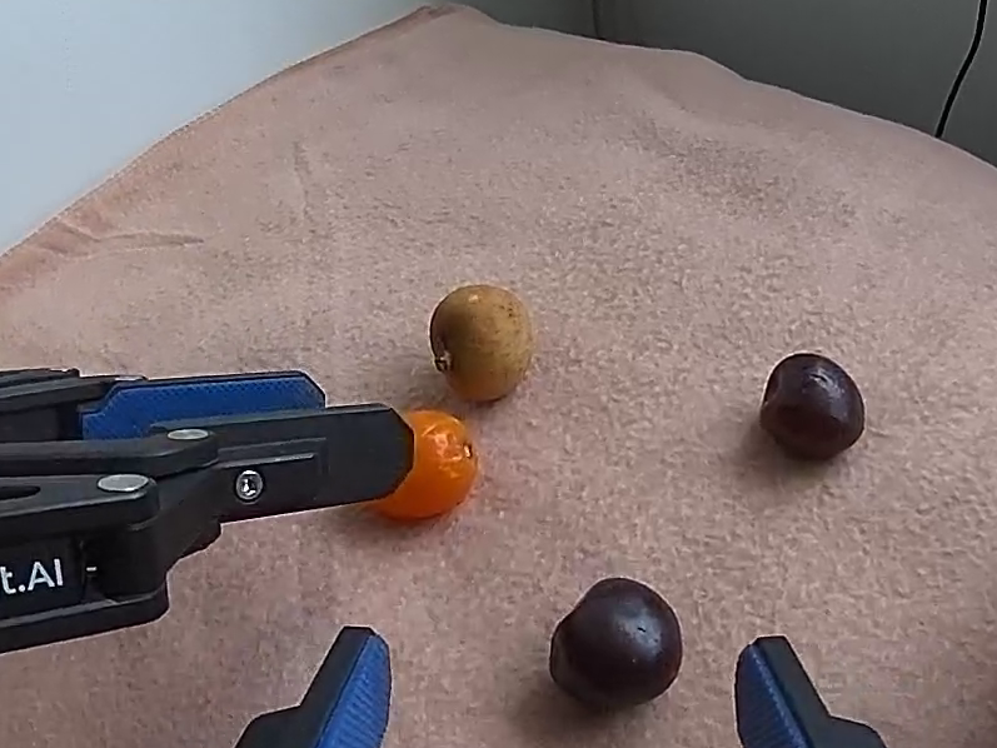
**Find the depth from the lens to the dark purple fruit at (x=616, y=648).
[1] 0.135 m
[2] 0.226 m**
1

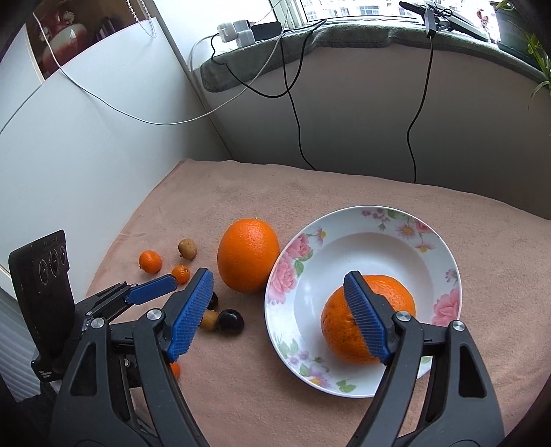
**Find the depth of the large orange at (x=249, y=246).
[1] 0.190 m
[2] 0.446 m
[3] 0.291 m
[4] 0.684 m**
1

